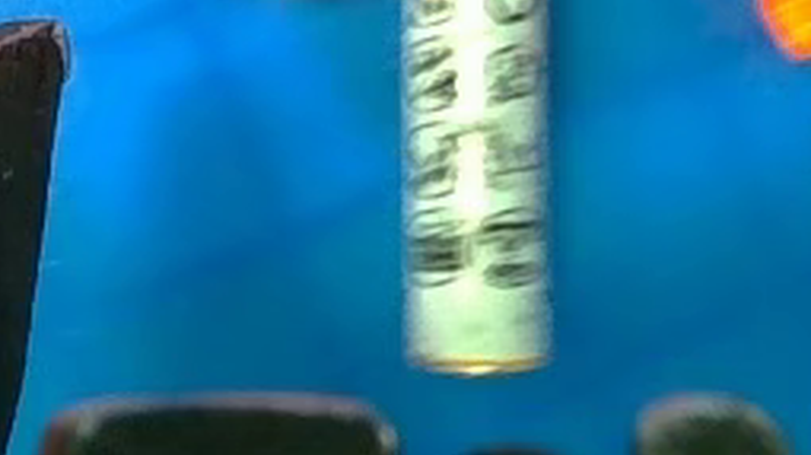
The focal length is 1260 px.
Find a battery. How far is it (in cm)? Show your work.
Pixel: (478, 135)
Opposite edges: (405, 136), (548, 136)
Span in the image = 548 − 405 = 143 px
Real span ≈ 1.5 cm
Depth = focal length × real span / span in the image = 1260 × 1.5 / 143 = 13.2 cm
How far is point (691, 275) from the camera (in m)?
0.133
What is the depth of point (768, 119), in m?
0.137
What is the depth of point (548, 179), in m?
0.133
